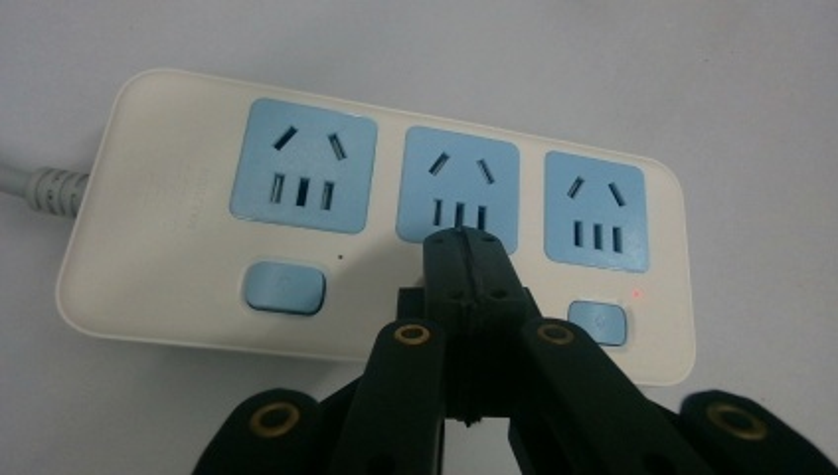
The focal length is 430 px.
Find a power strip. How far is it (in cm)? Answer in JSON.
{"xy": [271, 192], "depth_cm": 10.9}
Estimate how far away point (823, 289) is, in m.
0.176
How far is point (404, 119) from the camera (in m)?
0.122
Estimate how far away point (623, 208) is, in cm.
12.9
